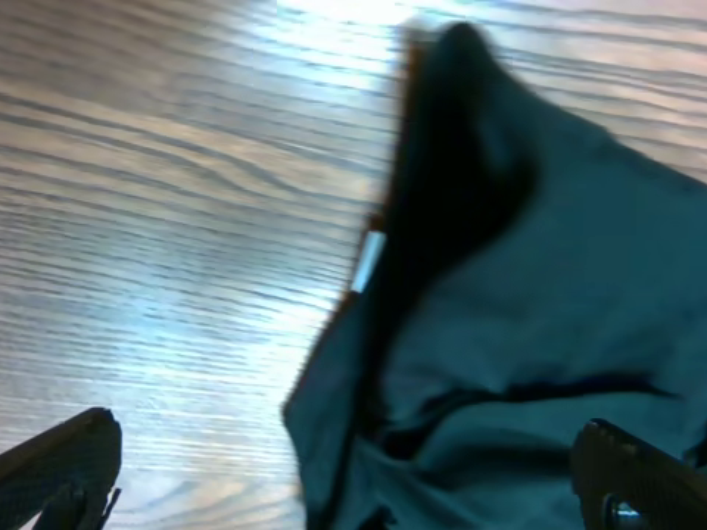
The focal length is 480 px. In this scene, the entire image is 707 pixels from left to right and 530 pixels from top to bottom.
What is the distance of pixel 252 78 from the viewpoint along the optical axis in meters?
0.145

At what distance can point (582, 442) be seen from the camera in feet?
0.303

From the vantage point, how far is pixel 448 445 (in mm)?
201

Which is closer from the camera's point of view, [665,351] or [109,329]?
[109,329]

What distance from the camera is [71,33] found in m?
0.130

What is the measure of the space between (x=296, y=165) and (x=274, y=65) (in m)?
0.032

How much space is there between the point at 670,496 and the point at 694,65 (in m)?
0.170

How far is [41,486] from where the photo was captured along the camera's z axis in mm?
71

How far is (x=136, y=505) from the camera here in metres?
0.221

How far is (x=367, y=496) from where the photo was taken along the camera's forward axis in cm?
22.1

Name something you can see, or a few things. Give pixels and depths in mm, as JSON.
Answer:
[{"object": "shirt", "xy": [584, 280], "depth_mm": 194}, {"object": "small white tag", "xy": [371, 264], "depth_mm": 184}]

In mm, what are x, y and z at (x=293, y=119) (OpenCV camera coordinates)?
(-19, -47, 154)

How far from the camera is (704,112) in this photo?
184 millimetres

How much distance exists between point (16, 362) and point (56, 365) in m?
0.013

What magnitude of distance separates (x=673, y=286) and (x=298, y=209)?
16.8 centimetres

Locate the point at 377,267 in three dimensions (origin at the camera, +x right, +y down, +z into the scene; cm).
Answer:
(0.9, 0.1, 18.5)

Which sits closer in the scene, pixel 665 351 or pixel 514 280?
pixel 514 280
